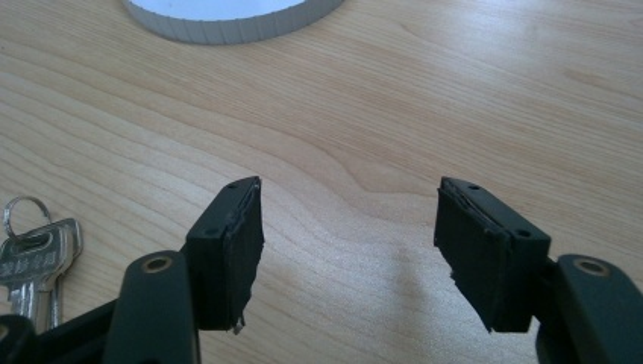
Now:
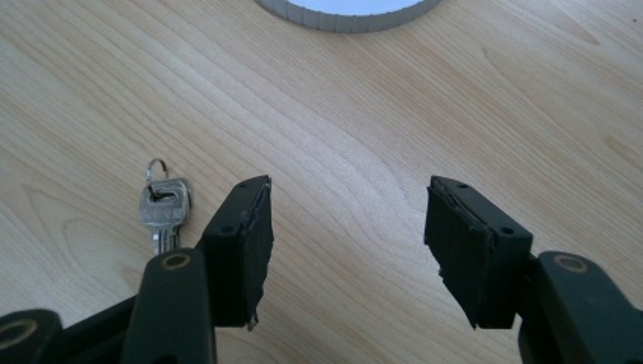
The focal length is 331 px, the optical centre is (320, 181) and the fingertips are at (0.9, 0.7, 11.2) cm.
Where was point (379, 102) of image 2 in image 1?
[303, 92]
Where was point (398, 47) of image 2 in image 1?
[312, 41]
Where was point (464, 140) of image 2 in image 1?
[409, 106]
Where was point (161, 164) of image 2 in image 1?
[38, 206]
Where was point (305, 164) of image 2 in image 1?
[226, 172]
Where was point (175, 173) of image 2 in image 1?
[61, 217]
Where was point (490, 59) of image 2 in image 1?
[412, 32]
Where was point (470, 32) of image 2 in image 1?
[384, 15]
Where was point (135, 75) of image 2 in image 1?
[22, 124]
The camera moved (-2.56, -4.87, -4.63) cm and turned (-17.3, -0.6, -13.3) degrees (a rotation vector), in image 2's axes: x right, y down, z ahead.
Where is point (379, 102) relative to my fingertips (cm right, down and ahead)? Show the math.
Match in image 1: (303, 92)
Lens distortion: small
With the camera's turn undone = (303, 92) rotated by (17.3, 0.6, 13.3) degrees = (341, -29)
Shift in y = -29 - 102 = -131 px
Pixels from centre = -29 - 181 = -210 px
Depth = (focal length * move down - pixels from centre * move ahead) / shift = (331 * (-4.87) - (-210) * (-4.63)) / (-131) = (-1611.97 - 972.3) / (-131) = -2584.27 / (-131) = 19.7 cm
Right of the camera = (x - centre x) * depth / focal length = (379 - 320) * 19.7 / 331 = 3.5 cm
Down from the camera = (y - centre y) * depth / focal length = (102 - 181) * 19.7 / 331 = -4.7 cm
From the fingertips = (right, down, depth) - fingertips = (3.5, -4.7, 19.7) - (0.9, 0.7, 11.2) = (2.6, -5.4, 8.5) cm
Between the fingers? no
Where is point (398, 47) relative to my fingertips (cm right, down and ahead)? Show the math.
Match in image 1: (312, 41)
Lens distortion: small
With the camera's turn undone = (312, 41) rotated by (17.3, 0.6, 13.3) degrees = (366, -95)
Shift in y = -95 - 47 = -142 px
Pixels from centre = -95 - 181 = -276 px
Depth = (focal length * move down - pixels from centre * move ahead) / shift = (331 * (-4.87) - (-276) * (-4.63)) / (-142) = (-1611.97 - 1277.88) / (-142) = -2889.85 / (-142) = 20.4 cm
Right of the camera = (x - centre x) * depth / focal length = (398 - 320) * 20.4 / 331 = 4.8 cm
Down from the camera = (y - centre y) * depth / focal length = (47 - 181) * 20.4 / 331 = -8.3 cm
From the fingertips = (right, down, depth) - fingertips = (4.8, -8.3, 20.4) - (0.9, 0.7, 11.2) = (3.9, -9.0, 9.2) cm
Between the fingers? no
